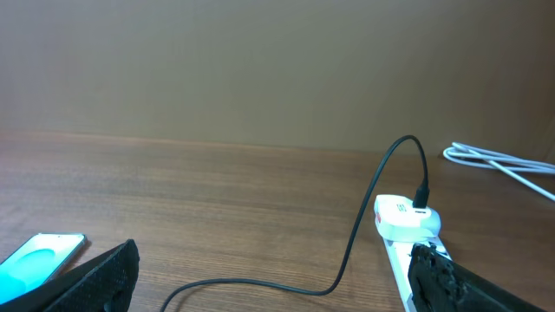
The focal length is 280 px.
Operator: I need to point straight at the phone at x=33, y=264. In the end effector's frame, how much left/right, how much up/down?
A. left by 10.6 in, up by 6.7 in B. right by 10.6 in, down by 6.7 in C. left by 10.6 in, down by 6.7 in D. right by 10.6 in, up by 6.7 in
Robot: C. left by 10.6 in, down by 6.7 in
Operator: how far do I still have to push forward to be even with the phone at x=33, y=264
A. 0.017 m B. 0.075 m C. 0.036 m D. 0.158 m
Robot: D. 0.158 m
